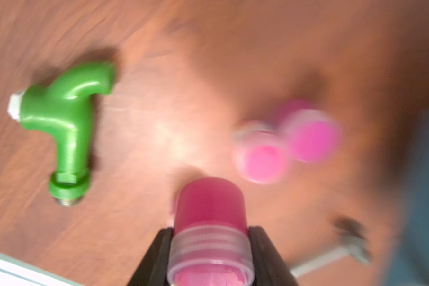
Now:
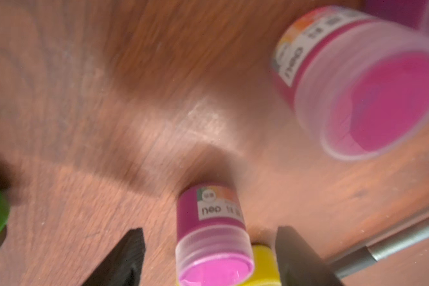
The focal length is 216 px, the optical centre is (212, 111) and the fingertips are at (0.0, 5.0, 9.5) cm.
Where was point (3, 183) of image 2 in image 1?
[91, 167]
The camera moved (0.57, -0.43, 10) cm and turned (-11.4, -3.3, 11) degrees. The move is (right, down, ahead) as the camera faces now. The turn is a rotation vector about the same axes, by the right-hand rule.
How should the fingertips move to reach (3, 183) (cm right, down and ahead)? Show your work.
Same point in image 1: (91, 167)
Lens distortion: small
Without the rotation = (91, 167) rotated by (11.4, 3.3, -11) degrees = (119, 141)
Parallax in x = 119 - 3 = 116 px
Pixels from centre = 119 - 212 = -93 px
Depth = (focal length * move right - pixels from centre * move ahead) / parallax = (216 * 0.57 - (-93) * 10) / 116 = (123.12 - (-930)) / 116 = 1053.12 / 116 = 9.1 cm
Right of the camera ~ -8.7 cm
Down from the camera ~ 2.8 cm
From the fingertips = (right, down, depth) - fingertips = (-8.7, 2.8, 9.1) - (0.0, 5.0, 9.5) = (-8.7, -2.2, -0.4) cm
Between the fingers? no
